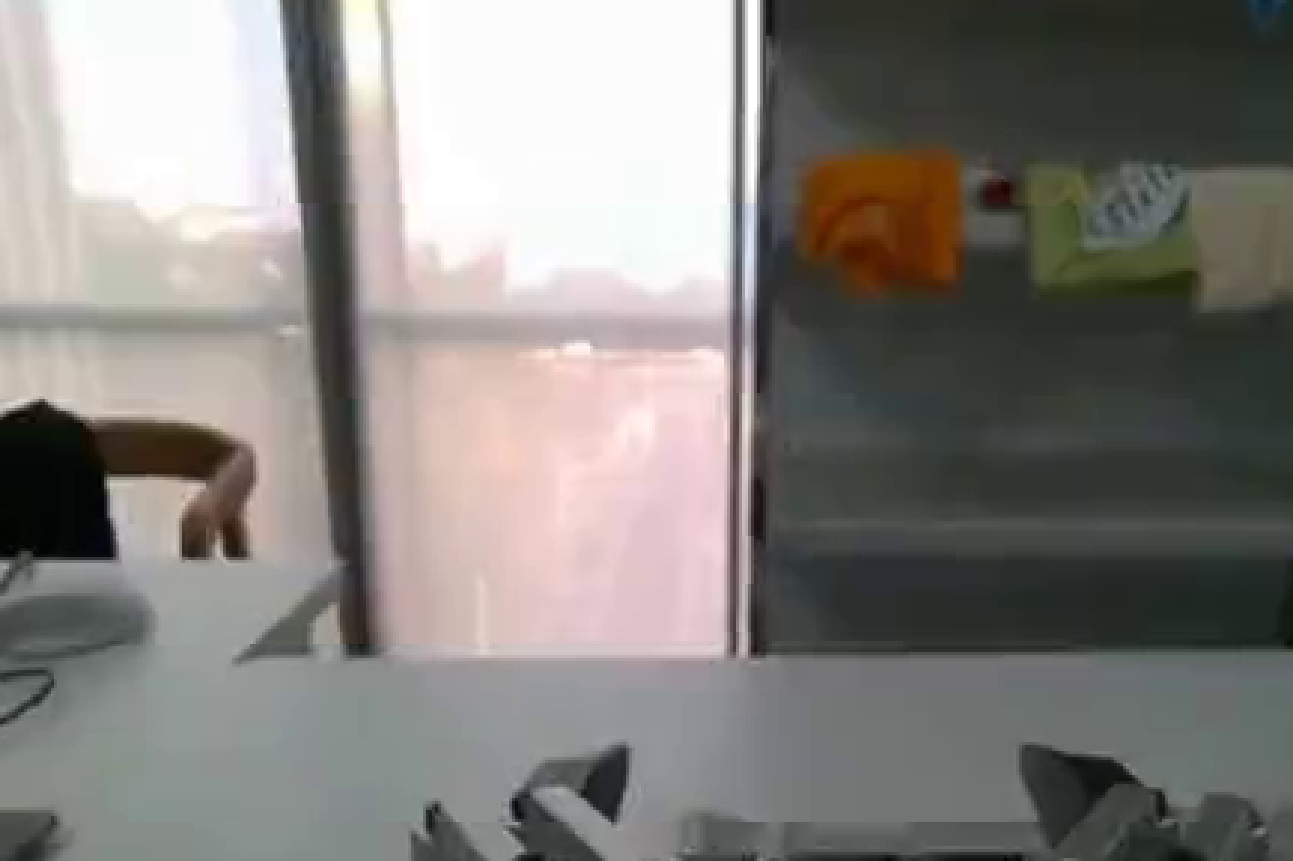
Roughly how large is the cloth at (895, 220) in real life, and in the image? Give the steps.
Real span ≈ 17.8 cm
Edges: (799, 220), (960, 220)
Span in pixels = 960 - 799 = 161 px
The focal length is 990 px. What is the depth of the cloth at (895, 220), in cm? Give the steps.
Distance from the camera = focal length * real span / span in pixels = 990 * 17.8 / 161 = 109.5 cm
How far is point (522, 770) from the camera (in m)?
0.495
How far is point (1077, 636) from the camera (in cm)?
161.2
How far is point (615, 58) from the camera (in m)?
1.569
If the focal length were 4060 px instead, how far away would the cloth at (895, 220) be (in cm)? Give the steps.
Distance from the camera = focal length * real span / span in pixels = 4060 * 17.8 / 161 = 448.9 cm
